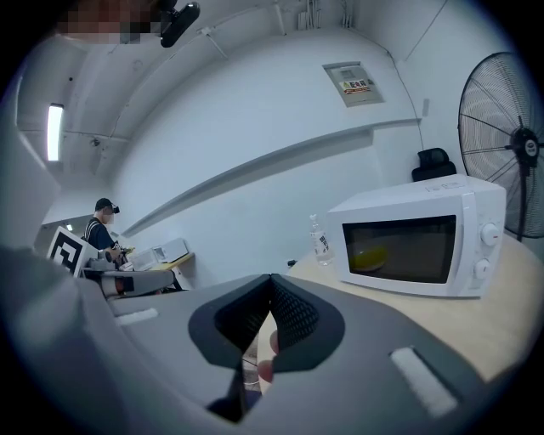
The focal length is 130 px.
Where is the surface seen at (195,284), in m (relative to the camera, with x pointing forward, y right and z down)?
(1.677, -1.189, 1.116)

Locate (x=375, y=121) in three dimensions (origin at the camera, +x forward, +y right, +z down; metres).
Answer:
(0.784, 0.893, -0.796)

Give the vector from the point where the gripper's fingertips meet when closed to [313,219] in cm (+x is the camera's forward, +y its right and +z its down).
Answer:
(41.0, 17.7, -2.5)

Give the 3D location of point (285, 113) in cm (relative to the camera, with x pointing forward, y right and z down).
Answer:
(95.0, 11.4, -86.8)

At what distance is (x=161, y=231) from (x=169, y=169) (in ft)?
3.55

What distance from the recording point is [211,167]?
1175 millimetres

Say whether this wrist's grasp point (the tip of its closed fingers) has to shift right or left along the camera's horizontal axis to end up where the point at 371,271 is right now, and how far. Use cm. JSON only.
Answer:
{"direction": "right", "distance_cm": 28.1}

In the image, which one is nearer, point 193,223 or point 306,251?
point 306,251

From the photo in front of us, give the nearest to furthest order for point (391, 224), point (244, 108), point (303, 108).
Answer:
point (391, 224) → point (303, 108) → point (244, 108)

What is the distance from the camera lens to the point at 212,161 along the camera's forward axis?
1.16 meters

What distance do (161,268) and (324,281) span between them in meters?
1.76

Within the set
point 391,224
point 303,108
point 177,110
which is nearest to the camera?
point 391,224

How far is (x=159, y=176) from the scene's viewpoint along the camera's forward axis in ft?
4.51

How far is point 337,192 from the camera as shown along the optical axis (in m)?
1.10

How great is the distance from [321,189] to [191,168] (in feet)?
4.50

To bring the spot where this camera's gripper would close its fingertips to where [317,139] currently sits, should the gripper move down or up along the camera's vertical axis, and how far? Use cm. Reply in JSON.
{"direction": "up", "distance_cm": 68.5}

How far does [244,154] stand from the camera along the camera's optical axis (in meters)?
1.08

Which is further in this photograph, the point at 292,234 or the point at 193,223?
the point at 193,223

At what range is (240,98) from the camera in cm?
100.4

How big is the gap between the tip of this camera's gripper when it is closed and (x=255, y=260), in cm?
136.5

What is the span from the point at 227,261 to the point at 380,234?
1551 mm

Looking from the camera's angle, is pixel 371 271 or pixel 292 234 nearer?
pixel 371 271

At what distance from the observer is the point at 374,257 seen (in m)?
0.27

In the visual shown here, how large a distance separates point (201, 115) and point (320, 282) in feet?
5.93

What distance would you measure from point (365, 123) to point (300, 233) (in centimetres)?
115.9

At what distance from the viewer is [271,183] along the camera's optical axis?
1.22m

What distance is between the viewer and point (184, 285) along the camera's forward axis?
5.776ft
